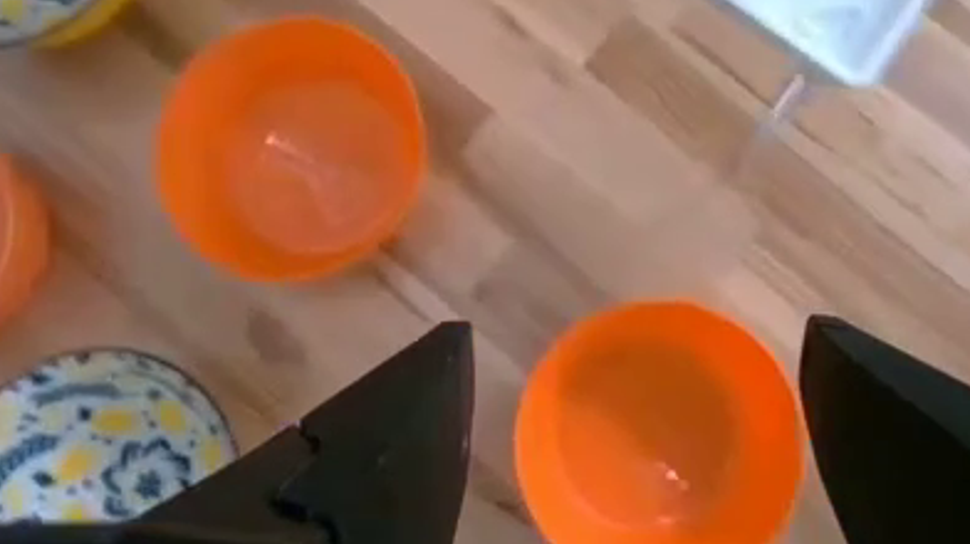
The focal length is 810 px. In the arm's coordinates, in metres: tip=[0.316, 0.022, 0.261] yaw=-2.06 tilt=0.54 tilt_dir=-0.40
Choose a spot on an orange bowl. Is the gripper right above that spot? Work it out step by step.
Orange bowl: at (659, 448)
Going straight down, the gripper lands at: (626, 361)
Gap right in the image ~ 0.015 m
Gap up in the image ~ -0.039 m
Image right, in the arm's axes = (cos(yaw), sin(yaw)) = (cos(-2.06), sin(-2.06)) = (-0.470, -0.883)
Image up, in the arm's axes = (-sin(yaw), cos(yaw)) = (0.883, -0.470)
Move = gap right * image right + gap up * image up = 0.015 * (-0.470, -0.883) + (-0.039) * (0.883, -0.470) = (-0.041, 0.005) m
Target = tip + move = (0.316, 0.022) + (-0.041, 0.005) = (0.275, 0.027) m
Length of the move = sqrt((-0.041)**2 + 0.005**2) = 0.041 m
Lined up (within 0.02 m)? 0.041 >= 0.02, so no
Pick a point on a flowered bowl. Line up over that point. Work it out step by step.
Flowered bowl: at (97, 436)
Going straight down, the gripper lands at: (626, 361)
Gap right in the image ~ -0.239 m
Gap up in the image ~ -0.036 m
Image right, in the arm's axes = (cos(yaw), sin(yaw)) = (cos(-2.06), sin(-2.06)) = (-0.470, -0.883)
Image up, in the arm's axes = (-sin(yaw), cos(yaw)) = (0.883, -0.470)
Move = gap right * image right + gap up * image up = -0.239 * (-0.470, -0.883) + (-0.036) * (0.883, -0.470) = (0.081, 0.228) m
Target = tip + move = (0.316, 0.022) + (0.081, 0.228) = (0.397, 0.250) m
Length of the move = sqrt(0.081**2 + 0.228**2) = 0.242 m
Lined up before moving (within 0.02 m)? 0.242 >= 0.02, so no
